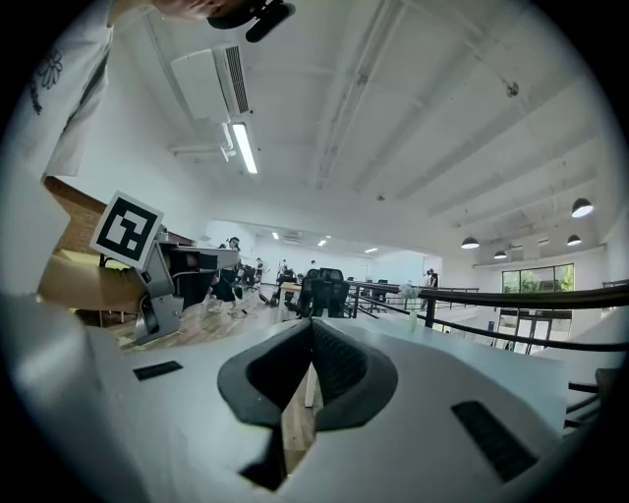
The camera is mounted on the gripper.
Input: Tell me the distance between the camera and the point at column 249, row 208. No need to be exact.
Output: Depth: 2.7 metres.
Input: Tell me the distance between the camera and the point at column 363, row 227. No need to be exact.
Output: Depth: 2.9 metres.
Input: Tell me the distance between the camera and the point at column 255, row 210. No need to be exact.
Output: Depth: 2.7 metres.
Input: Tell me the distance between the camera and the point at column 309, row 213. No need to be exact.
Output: Depth: 2.8 metres.
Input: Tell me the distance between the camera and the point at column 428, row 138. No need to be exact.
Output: Depth: 1.4 metres.
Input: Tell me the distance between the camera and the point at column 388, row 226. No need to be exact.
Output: Depth: 2.9 metres.
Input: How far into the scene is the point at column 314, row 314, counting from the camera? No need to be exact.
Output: 1.6 metres, roughly.
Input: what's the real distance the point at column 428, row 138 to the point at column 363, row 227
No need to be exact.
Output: Roughly 1.9 metres in a straight line.
